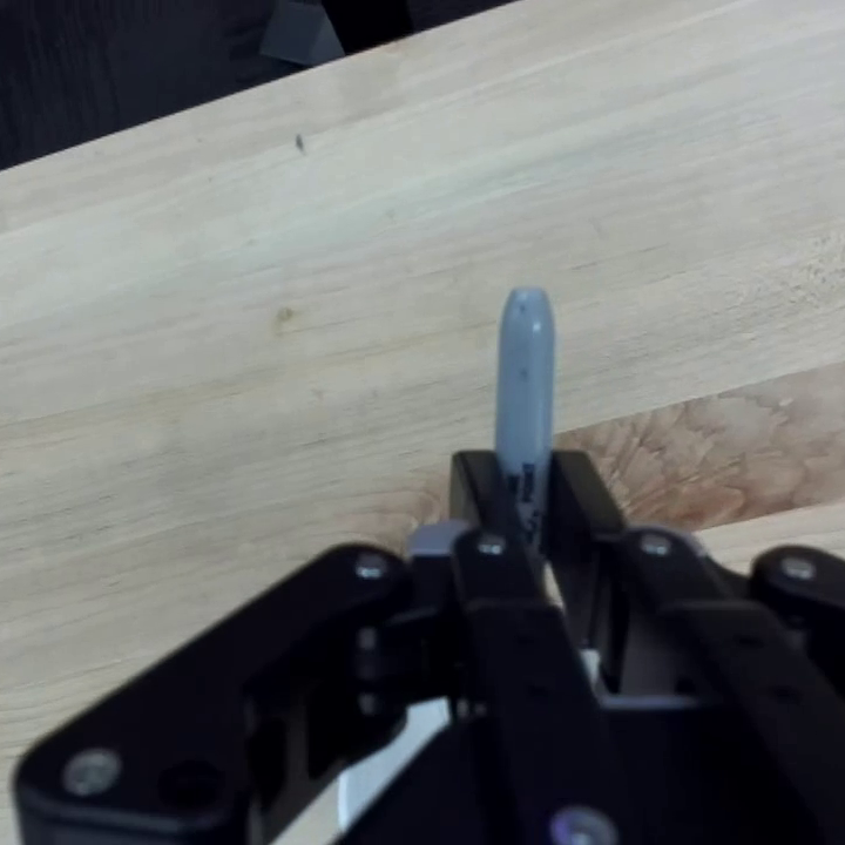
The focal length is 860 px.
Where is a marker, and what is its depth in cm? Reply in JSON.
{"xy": [524, 379], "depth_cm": 16.6}
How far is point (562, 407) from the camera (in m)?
0.294
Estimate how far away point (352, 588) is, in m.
0.115
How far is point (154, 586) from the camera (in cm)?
31.5
